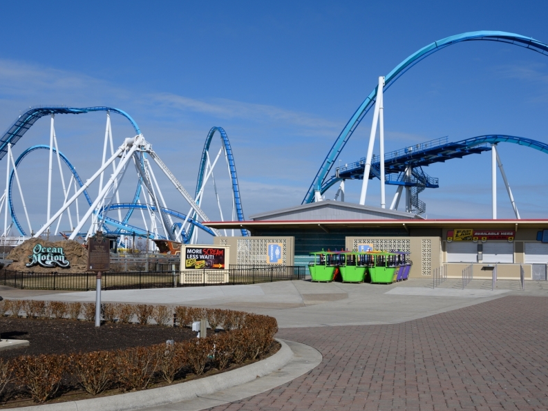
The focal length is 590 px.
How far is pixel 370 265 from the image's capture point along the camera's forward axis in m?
30.9

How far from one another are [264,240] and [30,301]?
21913 millimetres

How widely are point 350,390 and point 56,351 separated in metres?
5.29

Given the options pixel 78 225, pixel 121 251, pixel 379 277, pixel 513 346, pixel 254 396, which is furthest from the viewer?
pixel 121 251

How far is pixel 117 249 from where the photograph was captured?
241 ft

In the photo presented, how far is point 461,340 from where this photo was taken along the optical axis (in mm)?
12907

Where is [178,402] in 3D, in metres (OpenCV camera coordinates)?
(-1.21, 2.50, 7.51)

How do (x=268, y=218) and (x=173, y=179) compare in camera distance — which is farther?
(x=173, y=179)

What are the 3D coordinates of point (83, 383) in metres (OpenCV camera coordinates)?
(-2.33, 2.17, 7.24)

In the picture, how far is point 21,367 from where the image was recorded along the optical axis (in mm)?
6878

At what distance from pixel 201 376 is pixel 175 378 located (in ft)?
1.22

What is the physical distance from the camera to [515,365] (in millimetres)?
9997

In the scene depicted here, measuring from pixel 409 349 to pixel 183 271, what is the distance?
62.8 ft

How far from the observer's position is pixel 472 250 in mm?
35689

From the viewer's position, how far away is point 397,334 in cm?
1373

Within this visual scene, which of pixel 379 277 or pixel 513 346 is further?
pixel 379 277

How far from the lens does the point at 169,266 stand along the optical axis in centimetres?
4254

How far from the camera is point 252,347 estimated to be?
9683mm

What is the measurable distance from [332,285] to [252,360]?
784 inches

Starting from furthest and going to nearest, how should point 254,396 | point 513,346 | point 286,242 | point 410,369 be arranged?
1. point 286,242
2. point 513,346
3. point 410,369
4. point 254,396

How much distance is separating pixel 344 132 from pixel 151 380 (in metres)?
41.9

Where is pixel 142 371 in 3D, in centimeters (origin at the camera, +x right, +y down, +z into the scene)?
(-169, 213, 757)

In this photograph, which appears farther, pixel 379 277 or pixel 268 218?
pixel 268 218
